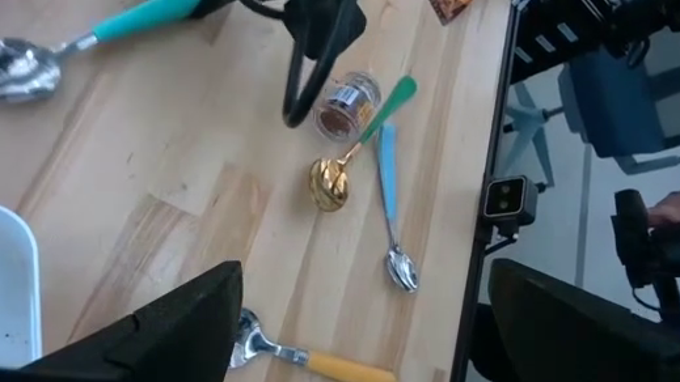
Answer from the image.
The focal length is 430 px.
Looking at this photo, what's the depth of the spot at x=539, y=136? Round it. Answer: 1.92m from the camera.
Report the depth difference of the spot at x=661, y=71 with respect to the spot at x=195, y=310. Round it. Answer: 1.60m more distance.
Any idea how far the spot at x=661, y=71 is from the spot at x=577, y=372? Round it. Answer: It's about 2.07m.
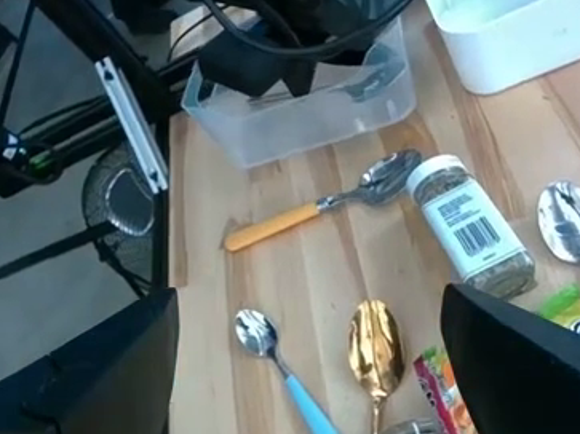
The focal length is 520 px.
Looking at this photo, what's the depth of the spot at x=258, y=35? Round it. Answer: 0.38m from the camera.
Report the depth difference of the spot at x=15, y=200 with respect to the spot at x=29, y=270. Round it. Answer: 0.30m more distance.
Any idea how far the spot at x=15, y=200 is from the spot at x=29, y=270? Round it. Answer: It's about 0.46m.
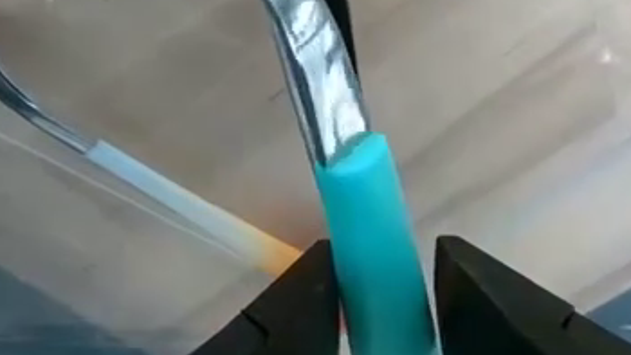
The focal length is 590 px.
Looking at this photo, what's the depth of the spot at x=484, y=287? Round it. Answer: 0.08m from the camera.
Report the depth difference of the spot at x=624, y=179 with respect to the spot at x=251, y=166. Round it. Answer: 0.04m more distance.
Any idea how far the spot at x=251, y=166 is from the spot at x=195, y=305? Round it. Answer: It's about 0.05m.
